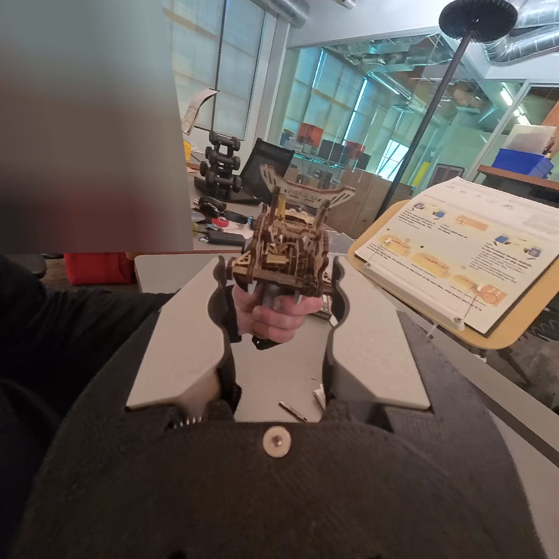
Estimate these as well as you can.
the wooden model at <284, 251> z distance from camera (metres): 0.17
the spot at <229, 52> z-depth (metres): 4.15
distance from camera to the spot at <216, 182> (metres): 1.18
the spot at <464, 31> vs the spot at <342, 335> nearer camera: spot at <342, 335>
